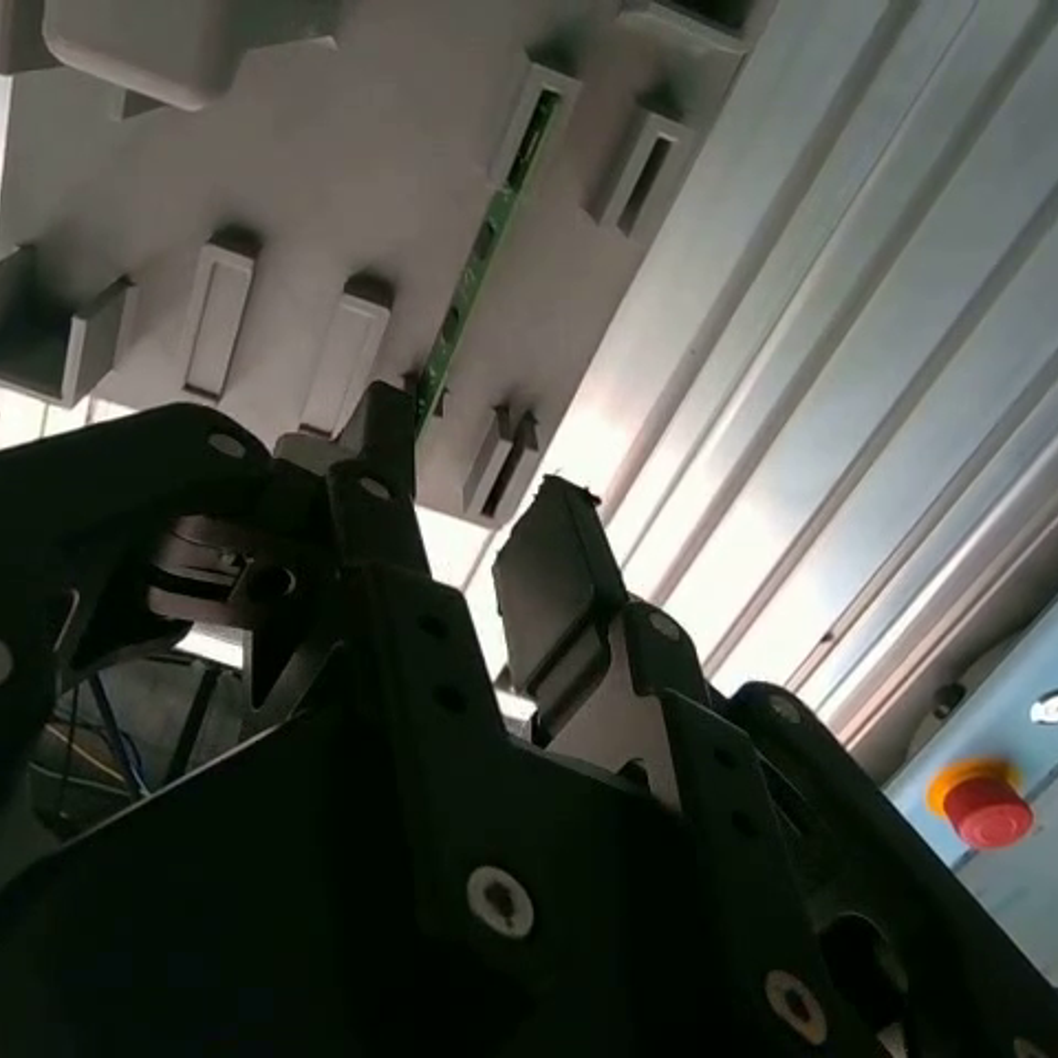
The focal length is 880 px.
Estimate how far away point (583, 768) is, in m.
0.094
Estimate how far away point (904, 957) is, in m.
0.092
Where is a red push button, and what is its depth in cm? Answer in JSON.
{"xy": [984, 810], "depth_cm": 33.9}
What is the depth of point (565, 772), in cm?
9.0
